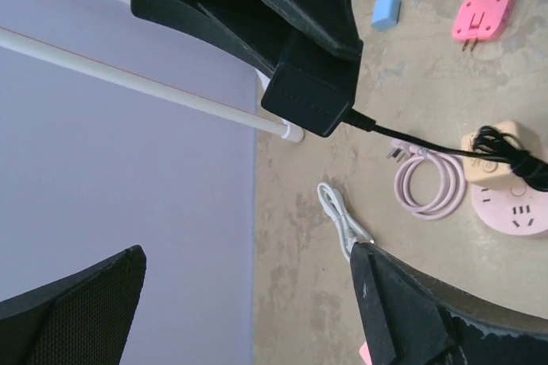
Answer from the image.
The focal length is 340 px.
If this photo were flipped left to right, which half would the round pink socket near (520, 211) appear in, left or right? Format: JSON
Answer: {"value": "left"}
If the robot kept only the left half of the image, would the beige cube plug near (487, 174) still be visible? Format: JSON
Answer: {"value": "no"}
